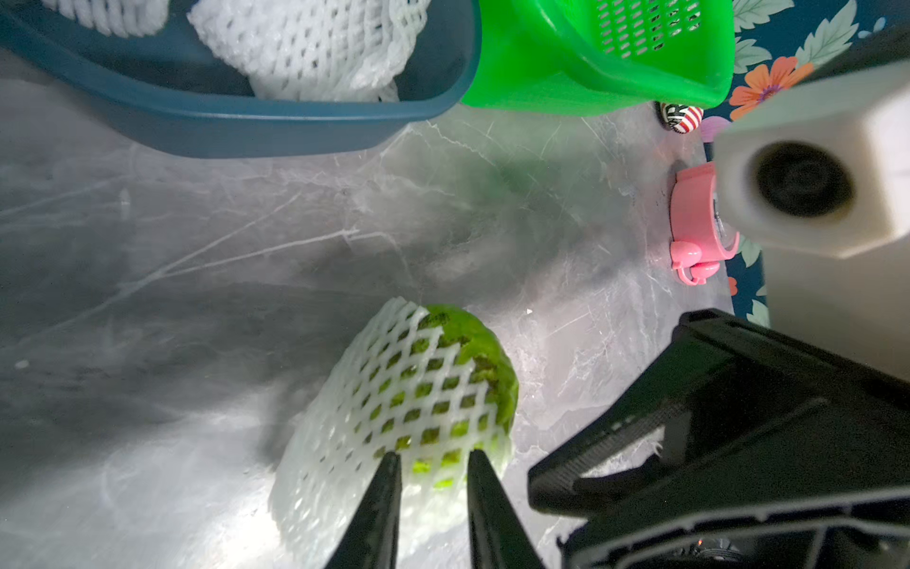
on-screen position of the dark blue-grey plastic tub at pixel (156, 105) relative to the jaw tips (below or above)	above
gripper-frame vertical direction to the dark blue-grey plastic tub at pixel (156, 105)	up
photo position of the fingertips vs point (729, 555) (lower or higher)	higher
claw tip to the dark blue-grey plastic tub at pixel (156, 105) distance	0.119 m
